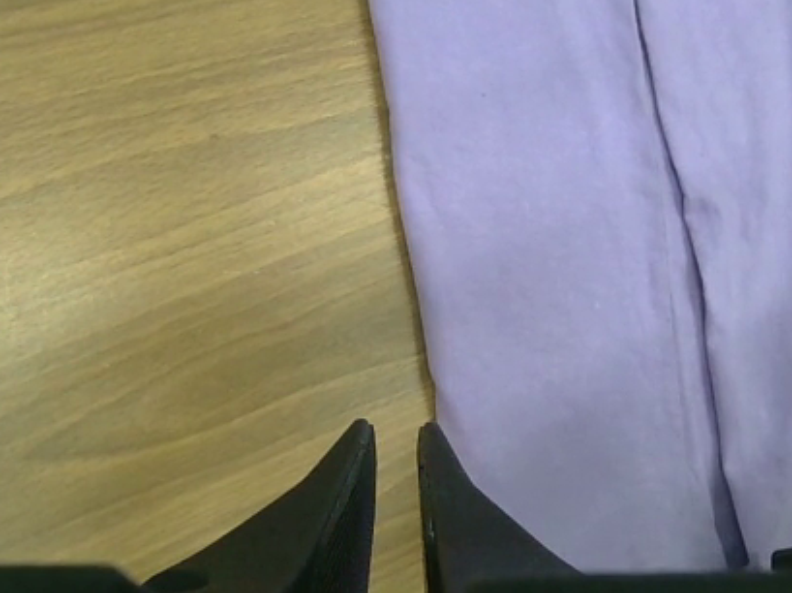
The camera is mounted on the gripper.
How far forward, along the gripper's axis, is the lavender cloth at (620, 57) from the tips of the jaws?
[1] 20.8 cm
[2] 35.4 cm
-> [1] 20.8 cm
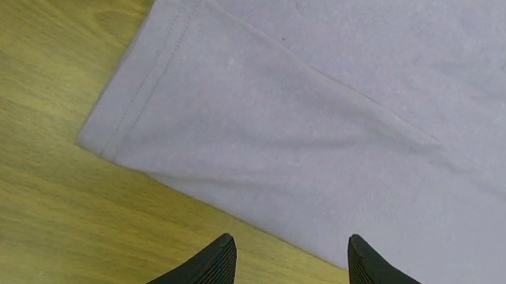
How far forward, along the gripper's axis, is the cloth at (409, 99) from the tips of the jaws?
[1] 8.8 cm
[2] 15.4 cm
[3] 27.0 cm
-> [2] 15.4 cm
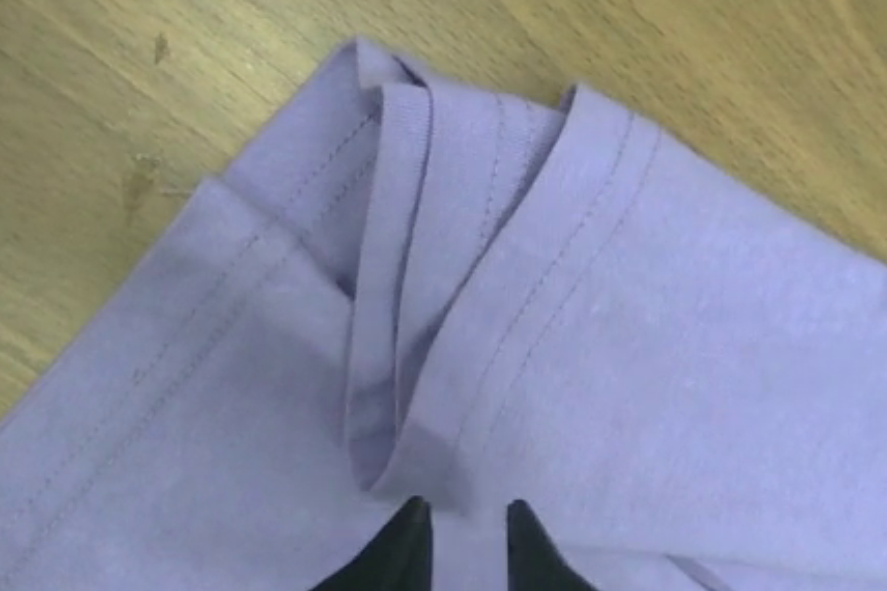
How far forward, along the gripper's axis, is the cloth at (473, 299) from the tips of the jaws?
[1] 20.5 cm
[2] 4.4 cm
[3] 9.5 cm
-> [2] 4.4 cm
